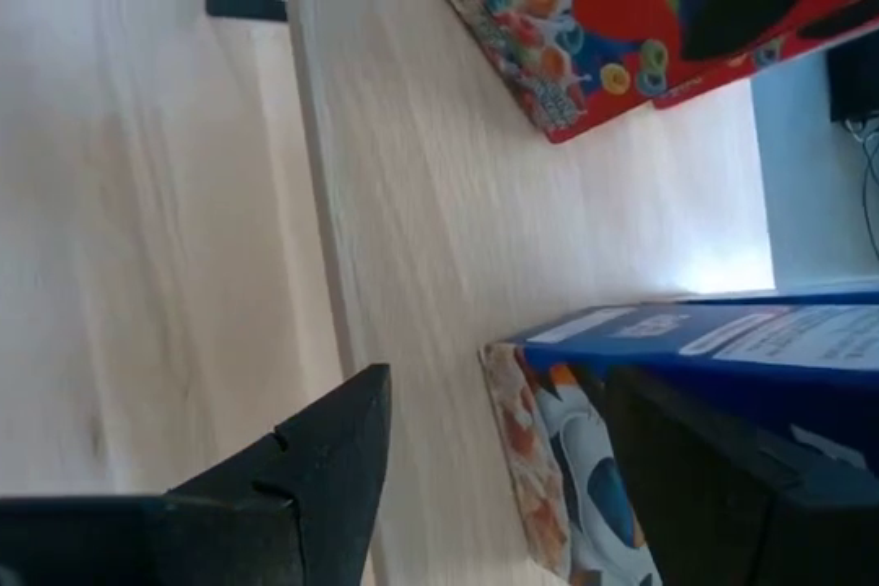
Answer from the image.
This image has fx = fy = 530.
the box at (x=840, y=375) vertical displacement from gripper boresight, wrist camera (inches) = 0.7 up
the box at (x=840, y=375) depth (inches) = 3.0
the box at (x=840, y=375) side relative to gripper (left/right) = right
